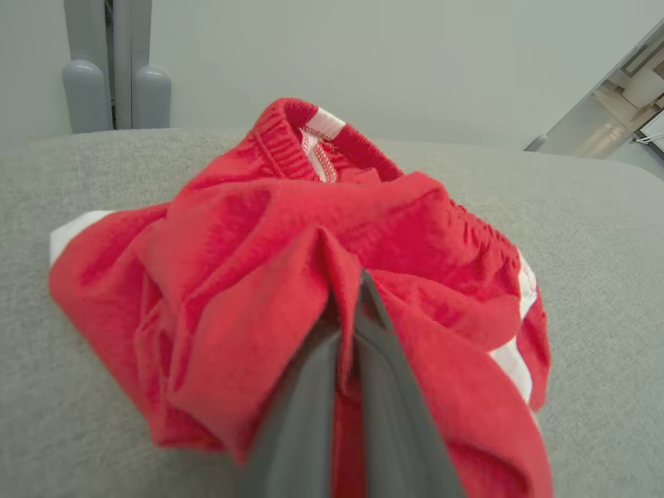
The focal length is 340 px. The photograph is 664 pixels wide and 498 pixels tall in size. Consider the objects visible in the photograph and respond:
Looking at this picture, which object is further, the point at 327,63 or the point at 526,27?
the point at 526,27

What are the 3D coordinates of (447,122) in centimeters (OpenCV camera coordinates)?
(22.5, -24.5, 66.9)

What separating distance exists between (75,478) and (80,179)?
136 mm

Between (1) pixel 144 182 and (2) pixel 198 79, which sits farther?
(2) pixel 198 79

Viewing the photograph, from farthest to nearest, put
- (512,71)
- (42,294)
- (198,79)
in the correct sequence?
(512,71)
(198,79)
(42,294)

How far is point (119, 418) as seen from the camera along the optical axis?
109 millimetres

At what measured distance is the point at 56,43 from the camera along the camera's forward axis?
350 millimetres

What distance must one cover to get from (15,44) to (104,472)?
1.438ft

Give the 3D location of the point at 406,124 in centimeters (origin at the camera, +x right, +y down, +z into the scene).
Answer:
(13.7, -22.8, 63.4)

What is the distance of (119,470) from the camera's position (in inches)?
3.92

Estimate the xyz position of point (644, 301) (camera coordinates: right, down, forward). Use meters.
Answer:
(0.236, 0.039, 0.243)

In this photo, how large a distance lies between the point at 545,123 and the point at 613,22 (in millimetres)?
217

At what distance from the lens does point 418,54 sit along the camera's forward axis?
0.528 meters

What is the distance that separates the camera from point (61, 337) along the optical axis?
0.121 meters

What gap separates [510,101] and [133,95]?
25.97 inches

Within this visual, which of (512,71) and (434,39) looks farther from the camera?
(512,71)

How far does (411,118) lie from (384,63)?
0.443ft

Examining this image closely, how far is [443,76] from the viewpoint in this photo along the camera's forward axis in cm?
57.6

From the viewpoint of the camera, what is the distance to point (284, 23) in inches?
16.59

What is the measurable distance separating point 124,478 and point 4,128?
47.7cm

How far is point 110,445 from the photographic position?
103mm

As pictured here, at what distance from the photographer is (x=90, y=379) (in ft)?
0.373

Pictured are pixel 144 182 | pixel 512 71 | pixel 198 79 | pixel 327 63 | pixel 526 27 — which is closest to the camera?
pixel 144 182
